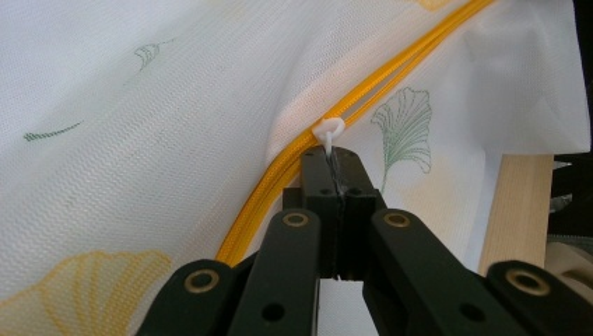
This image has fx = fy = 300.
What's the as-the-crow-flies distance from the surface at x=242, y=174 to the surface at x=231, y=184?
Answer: 0.5 centimeters
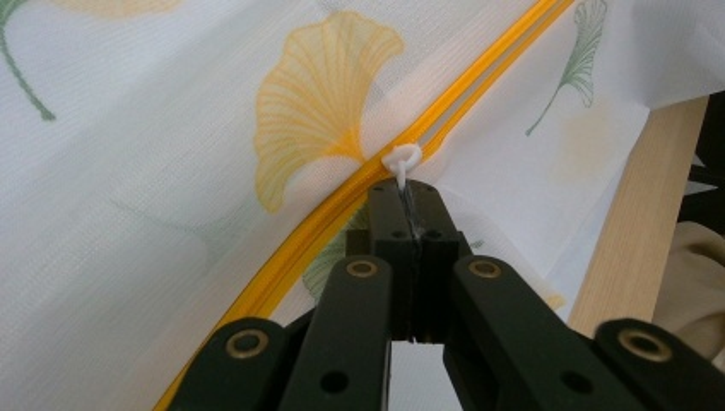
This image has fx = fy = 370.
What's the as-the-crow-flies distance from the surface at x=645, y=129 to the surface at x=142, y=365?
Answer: 30.5 centimeters
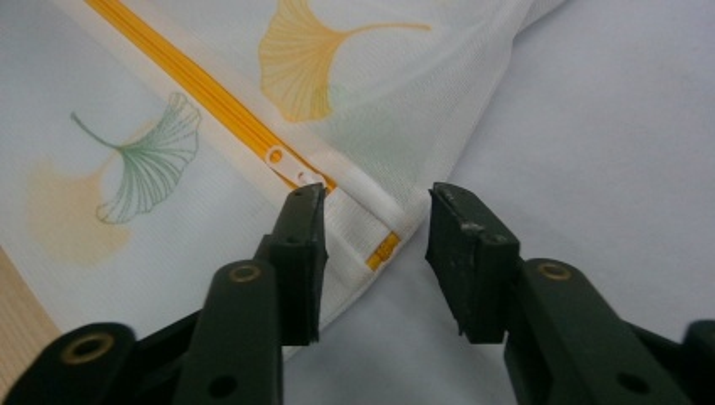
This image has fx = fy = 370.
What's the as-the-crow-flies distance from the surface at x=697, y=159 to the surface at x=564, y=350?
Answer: 10.7 centimeters
